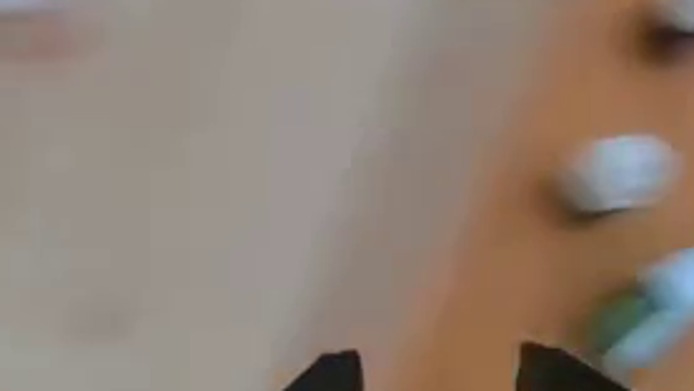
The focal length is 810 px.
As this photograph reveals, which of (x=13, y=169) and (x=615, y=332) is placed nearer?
(x=615, y=332)

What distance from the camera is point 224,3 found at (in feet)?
0.809

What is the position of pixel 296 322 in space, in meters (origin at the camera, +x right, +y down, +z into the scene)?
(-0.014, 0.036, 0.228)

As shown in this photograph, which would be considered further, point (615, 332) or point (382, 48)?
point (382, 48)

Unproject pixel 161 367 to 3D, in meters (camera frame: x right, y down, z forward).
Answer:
(-0.052, 0.048, 0.225)

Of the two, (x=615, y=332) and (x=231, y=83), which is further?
(x=231, y=83)

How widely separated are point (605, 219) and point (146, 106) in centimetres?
13.8

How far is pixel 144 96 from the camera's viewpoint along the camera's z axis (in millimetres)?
241

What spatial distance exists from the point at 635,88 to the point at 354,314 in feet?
0.355

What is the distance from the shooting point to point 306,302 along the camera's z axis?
0.753ft

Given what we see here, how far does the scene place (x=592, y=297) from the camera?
231mm

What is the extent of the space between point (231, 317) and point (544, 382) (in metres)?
0.149

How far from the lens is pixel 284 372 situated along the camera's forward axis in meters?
0.225

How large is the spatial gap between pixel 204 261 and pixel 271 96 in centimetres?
5.2

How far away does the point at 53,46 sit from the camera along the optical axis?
24.3cm

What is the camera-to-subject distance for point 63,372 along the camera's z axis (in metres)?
0.224

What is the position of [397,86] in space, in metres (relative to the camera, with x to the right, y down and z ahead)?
(0.015, -0.032, 0.243)

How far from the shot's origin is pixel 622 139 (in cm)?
23.9

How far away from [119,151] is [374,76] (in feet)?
0.256

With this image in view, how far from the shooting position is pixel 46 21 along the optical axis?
24.5 cm
